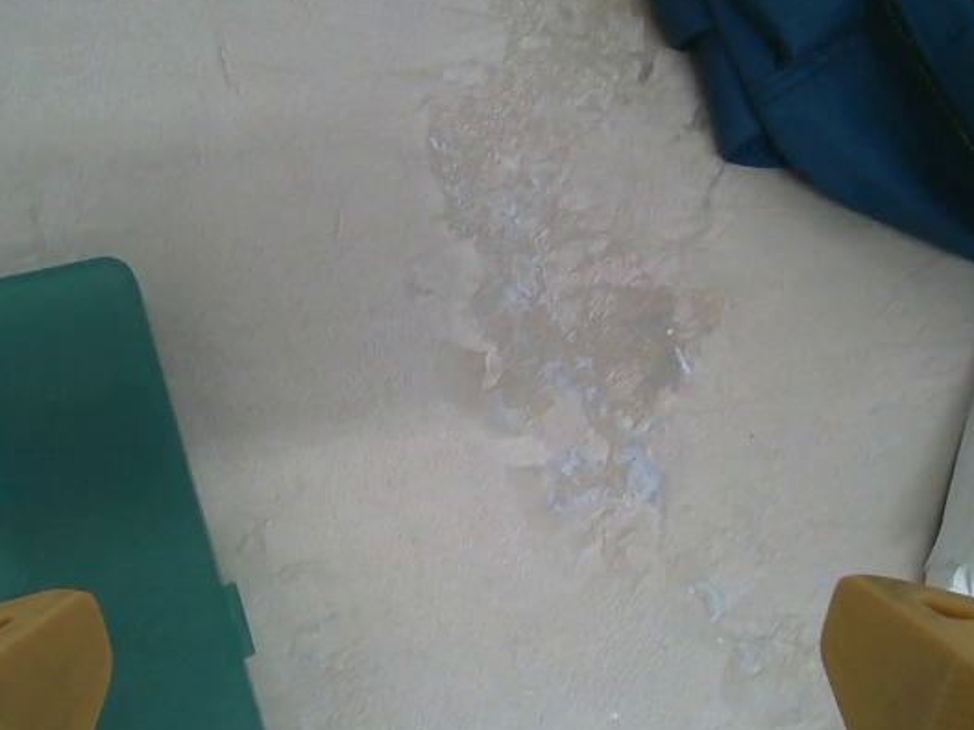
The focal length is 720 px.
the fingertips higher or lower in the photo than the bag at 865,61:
Lower.
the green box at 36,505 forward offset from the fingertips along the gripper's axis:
2.6 inches.
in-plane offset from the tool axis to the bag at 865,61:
Right 5.6 inches and up 2.1 inches.
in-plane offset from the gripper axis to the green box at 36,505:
Left 3.9 inches and down 1.4 inches.
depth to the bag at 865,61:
9.8 inches.
